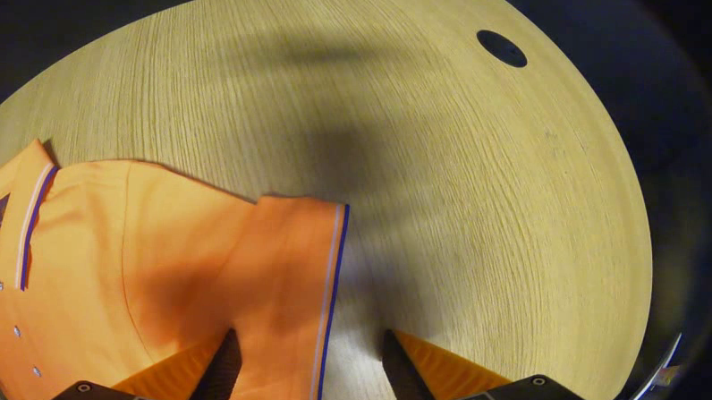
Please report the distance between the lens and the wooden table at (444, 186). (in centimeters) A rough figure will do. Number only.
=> 16
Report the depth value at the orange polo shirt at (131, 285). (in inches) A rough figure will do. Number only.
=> 5
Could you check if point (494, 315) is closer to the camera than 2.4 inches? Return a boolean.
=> False
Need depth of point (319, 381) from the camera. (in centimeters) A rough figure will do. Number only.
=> 12
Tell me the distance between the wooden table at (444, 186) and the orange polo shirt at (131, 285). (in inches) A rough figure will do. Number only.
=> 7
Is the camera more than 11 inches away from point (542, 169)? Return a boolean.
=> False
